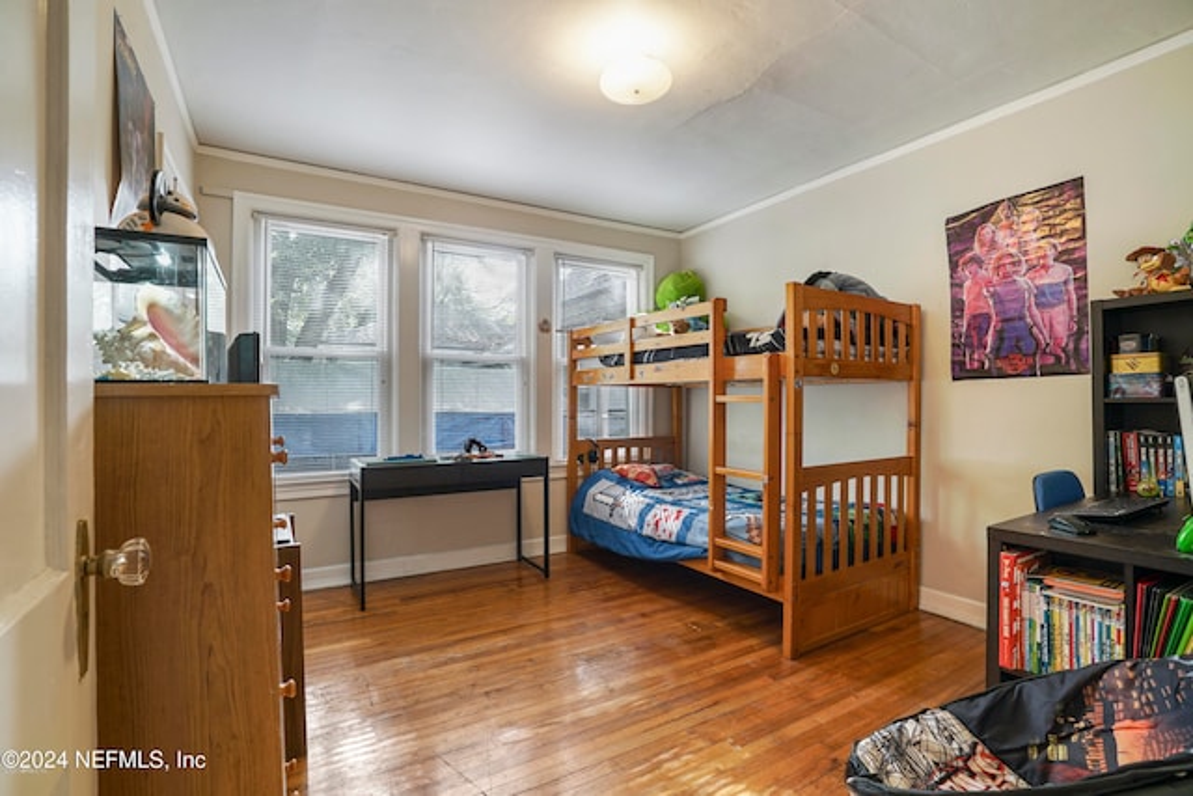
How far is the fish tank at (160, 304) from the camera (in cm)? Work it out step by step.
Endpoints: (157, 233), (157, 381)
Actual size ≈ 29.8 cm
Size in pixels = 381 − 233 = 148 px
Focal length ≈ 560 px
Distance = focal length × actual size / size in pixels = 560 × 29.8 / 148 = 112.8 cm
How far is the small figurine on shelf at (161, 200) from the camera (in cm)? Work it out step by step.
Endpoints: (116, 225), (201, 225)
Actual size ≈ 23.8 cm
Size in pixels = 201 − 116 = 85 px
Distance = focal length × actual size / size in pixels = 560 × 23.8 / 85 = 156.8 cm
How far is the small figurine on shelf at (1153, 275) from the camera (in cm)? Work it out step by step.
Endpoints: (1114, 290), (1192, 281)
Actual size ≈ 28.6 cm
Size in pixels = √((1192 − 1114)² + (290 − 281)²) = 79 px
Distance = focal length × actual size / size in pixels = 560 × 28.6 / 79 = 202.7 cm
